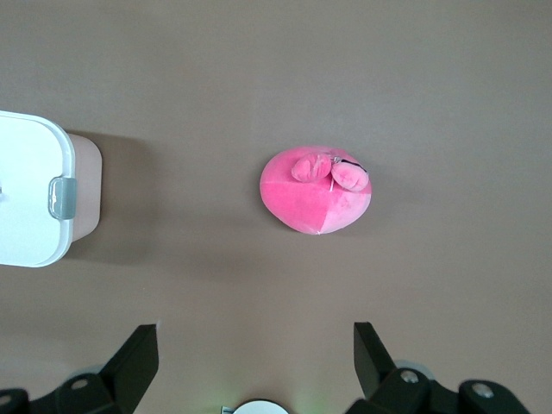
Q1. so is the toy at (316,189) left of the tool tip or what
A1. No

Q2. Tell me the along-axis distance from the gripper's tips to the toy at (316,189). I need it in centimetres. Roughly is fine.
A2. Roughly 34 centimetres.

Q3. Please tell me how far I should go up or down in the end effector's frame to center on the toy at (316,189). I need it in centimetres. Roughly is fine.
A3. Up 5 centimetres.

